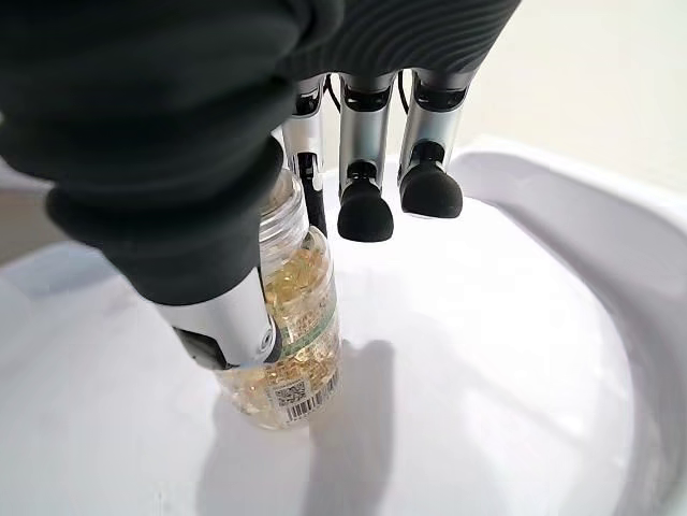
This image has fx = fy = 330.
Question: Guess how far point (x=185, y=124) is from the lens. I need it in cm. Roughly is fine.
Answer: approx. 4 cm

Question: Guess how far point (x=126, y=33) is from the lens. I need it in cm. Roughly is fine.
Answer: approx. 4 cm

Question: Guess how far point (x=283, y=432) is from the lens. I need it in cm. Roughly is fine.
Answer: approx. 14 cm

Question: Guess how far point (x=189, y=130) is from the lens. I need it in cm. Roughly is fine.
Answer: approx. 4 cm

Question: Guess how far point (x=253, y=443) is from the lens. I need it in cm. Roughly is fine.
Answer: approx. 14 cm

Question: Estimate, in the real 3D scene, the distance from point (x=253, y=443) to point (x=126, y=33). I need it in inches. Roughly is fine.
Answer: approx. 6 in

